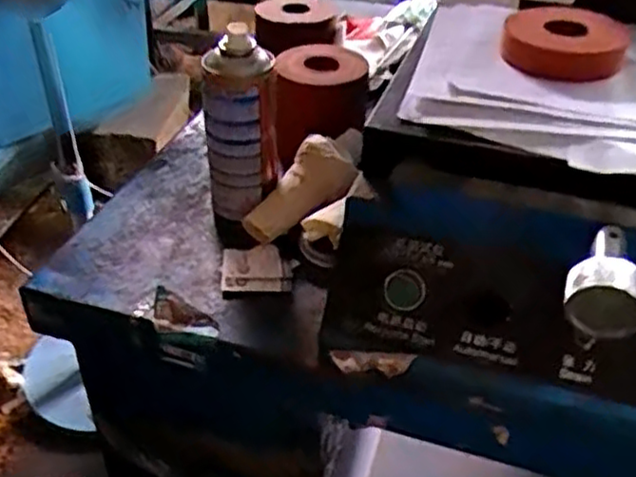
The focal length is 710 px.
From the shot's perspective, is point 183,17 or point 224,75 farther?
point 183,17

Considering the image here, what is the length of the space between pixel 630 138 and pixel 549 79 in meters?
0.096

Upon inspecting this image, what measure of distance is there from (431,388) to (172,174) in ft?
1.229

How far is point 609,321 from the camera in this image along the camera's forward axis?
41.0cm

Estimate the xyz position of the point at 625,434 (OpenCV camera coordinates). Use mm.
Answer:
(203, 130, 471)

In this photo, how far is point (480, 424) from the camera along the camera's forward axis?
513mm

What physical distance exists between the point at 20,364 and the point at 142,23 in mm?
779

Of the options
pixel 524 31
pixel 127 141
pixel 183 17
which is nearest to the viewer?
pixel 524 31

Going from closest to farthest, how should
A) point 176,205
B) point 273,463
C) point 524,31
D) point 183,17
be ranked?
point 524,31 < point 273,463 < point 176,205 < point 183,17

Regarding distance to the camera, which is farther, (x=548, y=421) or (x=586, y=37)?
(x=586, y=37)

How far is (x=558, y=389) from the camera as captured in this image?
47.8cm

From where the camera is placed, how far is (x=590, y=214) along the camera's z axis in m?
0.458

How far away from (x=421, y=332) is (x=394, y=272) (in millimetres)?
46

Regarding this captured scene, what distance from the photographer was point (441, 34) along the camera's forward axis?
61.1 cm

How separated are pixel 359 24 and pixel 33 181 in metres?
0.956

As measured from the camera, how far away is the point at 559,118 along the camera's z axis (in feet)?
1.666

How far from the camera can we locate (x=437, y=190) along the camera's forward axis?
1.604ft

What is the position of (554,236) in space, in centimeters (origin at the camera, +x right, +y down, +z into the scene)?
(15.6, -0.2, 46.7)

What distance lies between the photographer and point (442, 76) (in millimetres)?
559

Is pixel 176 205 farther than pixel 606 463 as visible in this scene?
Yes

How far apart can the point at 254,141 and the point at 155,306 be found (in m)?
0.166

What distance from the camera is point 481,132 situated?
49.4cm

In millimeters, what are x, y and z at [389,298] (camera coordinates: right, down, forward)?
(50, 43, 499)
